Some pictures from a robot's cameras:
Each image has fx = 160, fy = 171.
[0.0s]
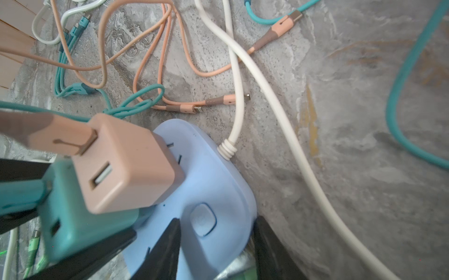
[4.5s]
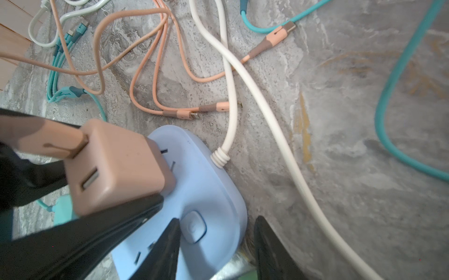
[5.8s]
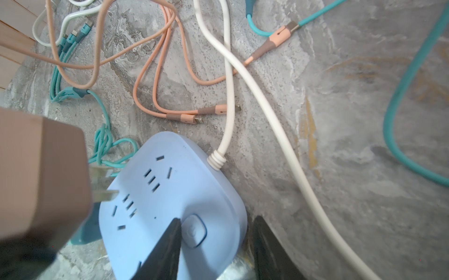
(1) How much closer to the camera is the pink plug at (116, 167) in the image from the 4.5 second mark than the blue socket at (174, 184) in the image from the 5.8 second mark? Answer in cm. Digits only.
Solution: 3.9
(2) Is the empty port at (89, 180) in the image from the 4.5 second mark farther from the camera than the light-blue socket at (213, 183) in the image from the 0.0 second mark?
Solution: no
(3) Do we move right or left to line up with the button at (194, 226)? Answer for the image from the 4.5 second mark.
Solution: left
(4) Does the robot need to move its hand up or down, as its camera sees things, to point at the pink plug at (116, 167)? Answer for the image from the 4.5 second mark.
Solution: up
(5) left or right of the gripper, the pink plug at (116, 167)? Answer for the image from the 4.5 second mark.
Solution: left
